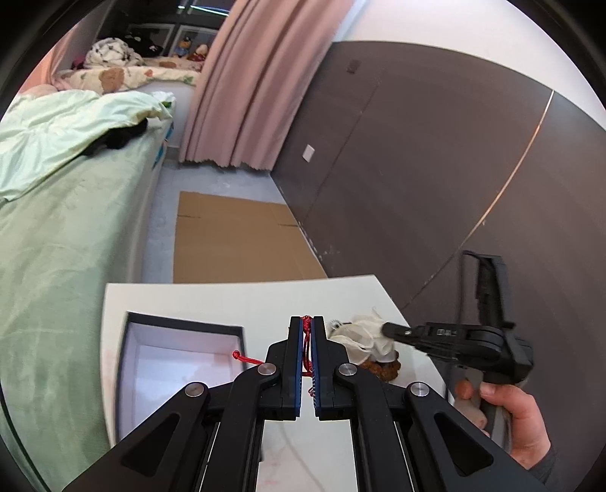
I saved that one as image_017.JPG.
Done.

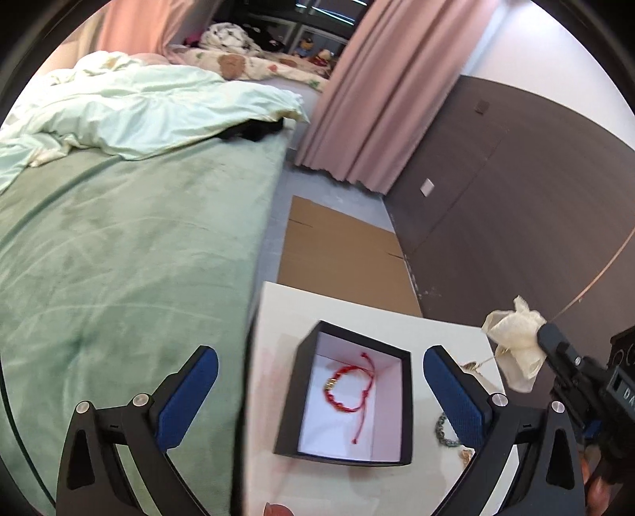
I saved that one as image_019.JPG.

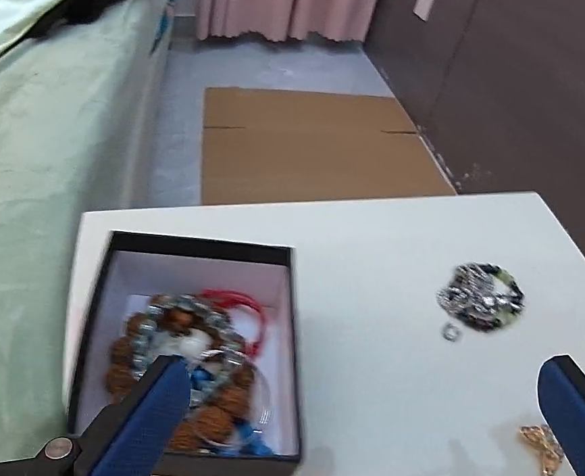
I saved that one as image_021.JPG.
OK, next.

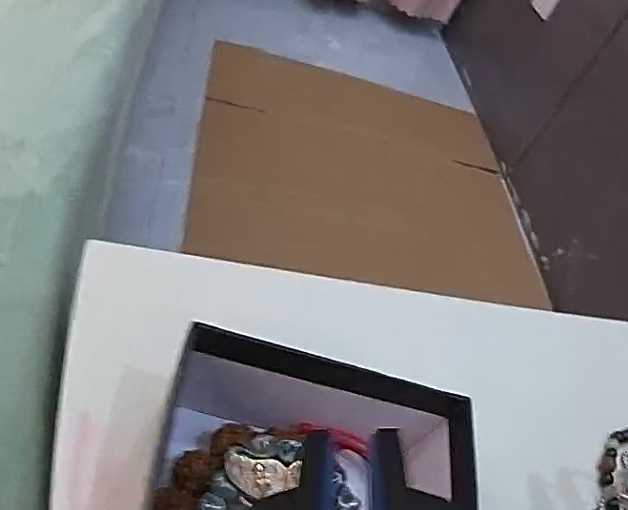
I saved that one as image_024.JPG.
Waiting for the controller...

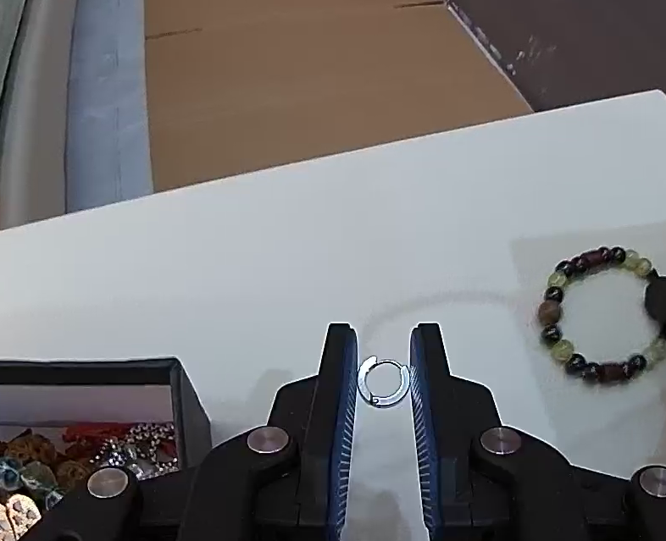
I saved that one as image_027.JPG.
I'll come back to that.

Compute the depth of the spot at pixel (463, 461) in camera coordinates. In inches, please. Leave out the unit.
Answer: 3.1
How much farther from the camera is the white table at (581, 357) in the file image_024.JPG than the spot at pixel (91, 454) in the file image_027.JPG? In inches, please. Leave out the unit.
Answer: 7.5
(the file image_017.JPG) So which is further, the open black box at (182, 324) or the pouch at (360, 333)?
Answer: pouch
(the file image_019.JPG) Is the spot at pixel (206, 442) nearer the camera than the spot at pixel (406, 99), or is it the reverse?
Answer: spot at pixel (206, 442)
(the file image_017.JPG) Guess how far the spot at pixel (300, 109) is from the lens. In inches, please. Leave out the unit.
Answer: 54.2
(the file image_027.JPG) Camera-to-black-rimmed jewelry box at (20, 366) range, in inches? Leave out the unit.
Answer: 4.4
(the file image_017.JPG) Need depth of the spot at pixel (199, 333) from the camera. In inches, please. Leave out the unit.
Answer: 7.1
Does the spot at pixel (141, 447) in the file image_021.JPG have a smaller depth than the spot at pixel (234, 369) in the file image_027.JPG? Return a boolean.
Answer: true
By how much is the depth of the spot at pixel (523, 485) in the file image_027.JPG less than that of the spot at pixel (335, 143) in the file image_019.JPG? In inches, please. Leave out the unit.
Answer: 51.9
